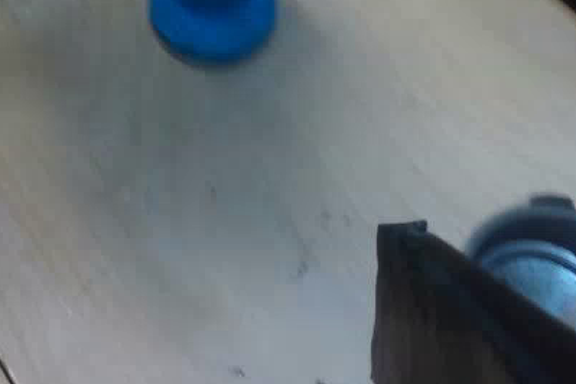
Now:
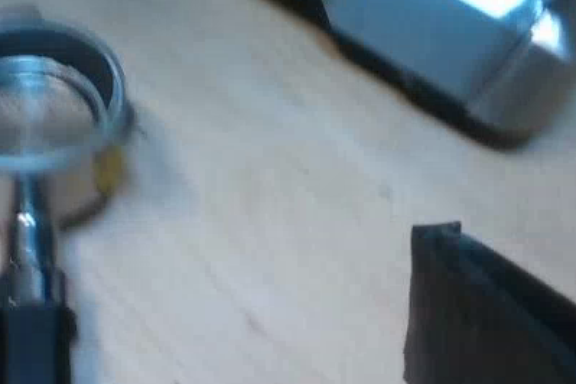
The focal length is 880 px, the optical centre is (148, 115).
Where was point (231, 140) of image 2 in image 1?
out of view
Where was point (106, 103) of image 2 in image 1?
out of view
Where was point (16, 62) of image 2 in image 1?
[533, 242]
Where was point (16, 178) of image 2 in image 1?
out of view
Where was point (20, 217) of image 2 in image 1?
out of view
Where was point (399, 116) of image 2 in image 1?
out of view
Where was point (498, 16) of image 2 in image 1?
out of view
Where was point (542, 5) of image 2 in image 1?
out of view
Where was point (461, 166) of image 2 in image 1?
out of view
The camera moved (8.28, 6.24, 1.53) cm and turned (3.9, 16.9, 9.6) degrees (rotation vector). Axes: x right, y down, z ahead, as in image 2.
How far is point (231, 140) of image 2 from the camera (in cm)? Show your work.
Same point in image 1: out of view, so can't triangulate
Depth by eye ≈ 30.1 cm
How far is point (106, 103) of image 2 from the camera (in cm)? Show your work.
Same point in image 1: out of view, so can't triangulate
Depth by eye ≈ 26.7 cm
